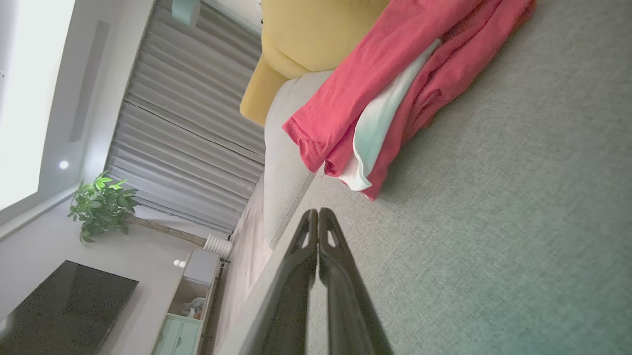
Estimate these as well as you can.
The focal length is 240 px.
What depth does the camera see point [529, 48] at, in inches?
Approx. 5.9 inches.
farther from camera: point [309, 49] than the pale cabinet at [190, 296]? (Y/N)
N.
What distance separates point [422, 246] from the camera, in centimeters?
Approx. 16.1 centimeters.
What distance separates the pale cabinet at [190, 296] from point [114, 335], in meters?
Approx. 0.726 meters.
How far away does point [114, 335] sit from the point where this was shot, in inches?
Approx. 80.3 inches.
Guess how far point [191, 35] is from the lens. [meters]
Approx. 2.970 meters.
